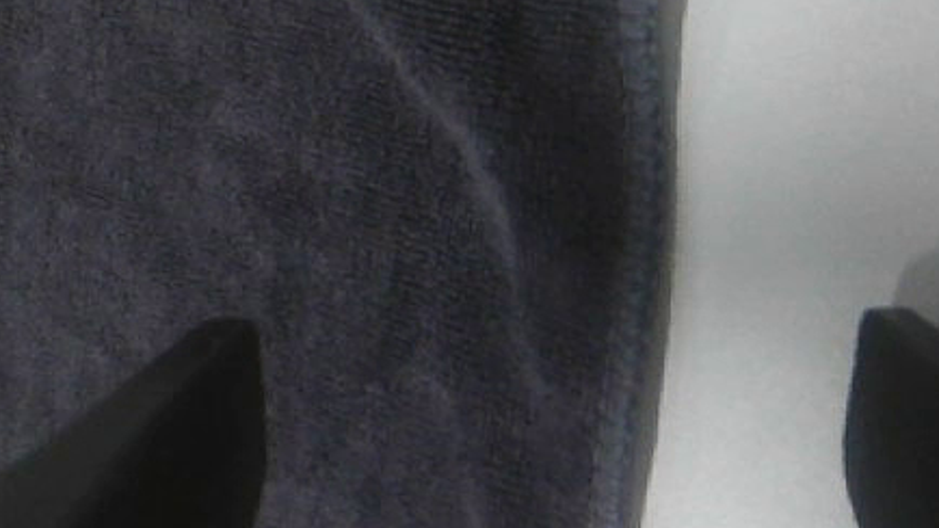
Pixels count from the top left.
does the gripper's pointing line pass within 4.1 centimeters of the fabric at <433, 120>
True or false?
True.

